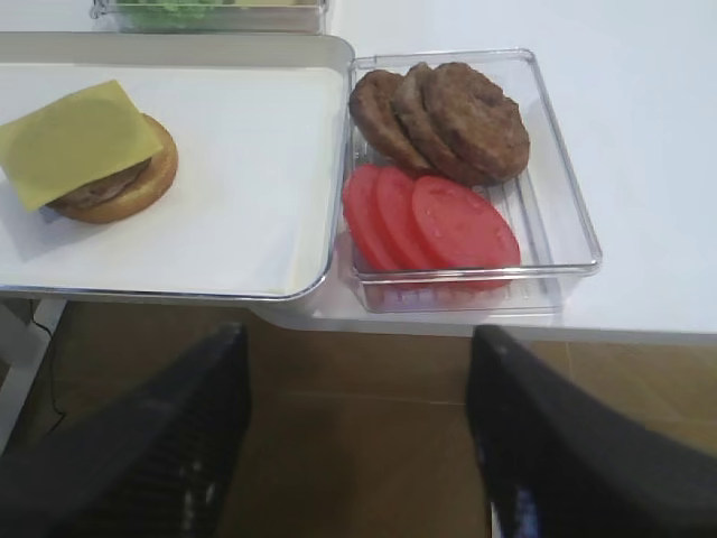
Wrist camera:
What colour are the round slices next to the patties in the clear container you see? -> Bright red
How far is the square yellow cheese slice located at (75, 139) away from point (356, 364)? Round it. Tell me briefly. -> Looks like 0.89 m.
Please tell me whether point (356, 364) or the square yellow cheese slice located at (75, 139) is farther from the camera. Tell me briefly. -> Point (356, 364).
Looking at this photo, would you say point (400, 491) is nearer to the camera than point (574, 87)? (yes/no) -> no
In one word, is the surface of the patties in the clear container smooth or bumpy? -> Bumpy
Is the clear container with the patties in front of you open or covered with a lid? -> The clear container is open, with no lid on it.
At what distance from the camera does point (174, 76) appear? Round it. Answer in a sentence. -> Its depth is about 0.47 m.
